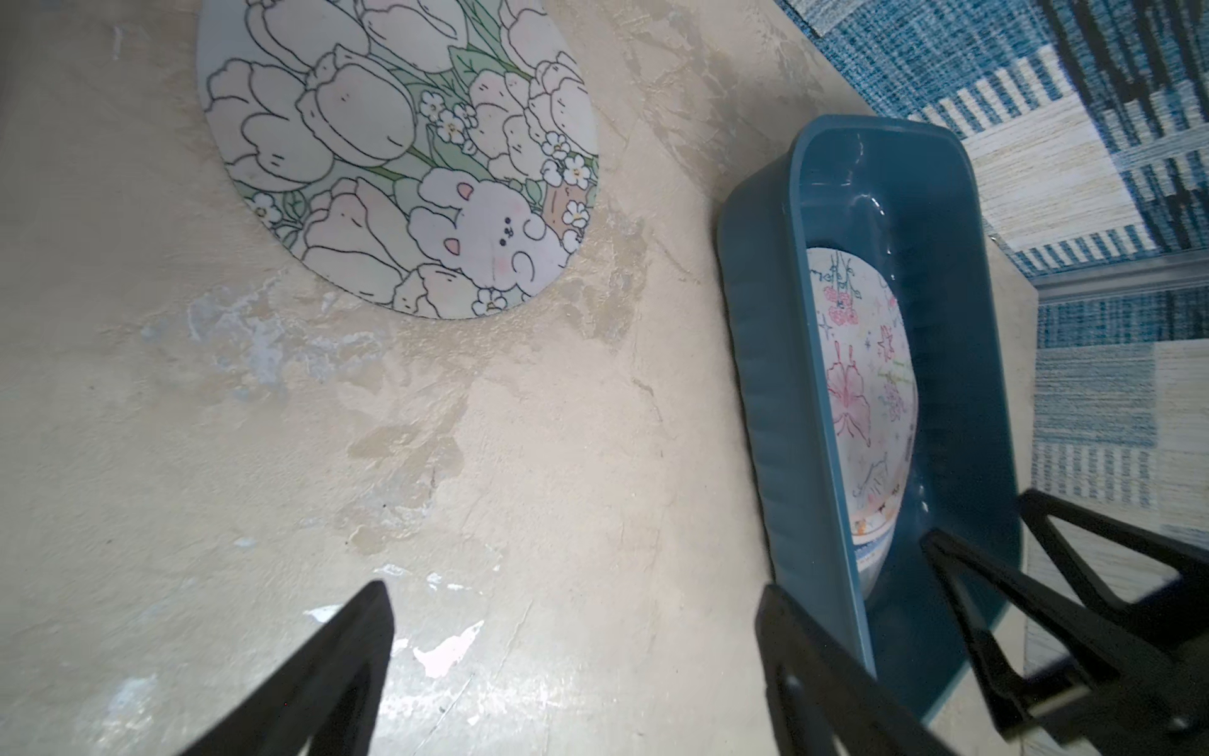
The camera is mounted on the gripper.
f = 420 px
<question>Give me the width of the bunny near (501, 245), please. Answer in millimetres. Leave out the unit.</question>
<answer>48</answer>
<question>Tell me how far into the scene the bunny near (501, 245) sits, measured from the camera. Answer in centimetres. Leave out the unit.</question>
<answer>20.8</answer>
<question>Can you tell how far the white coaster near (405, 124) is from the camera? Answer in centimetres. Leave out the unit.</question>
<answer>18.9</answer>
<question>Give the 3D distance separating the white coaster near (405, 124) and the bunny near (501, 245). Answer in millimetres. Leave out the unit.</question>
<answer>63</answer>
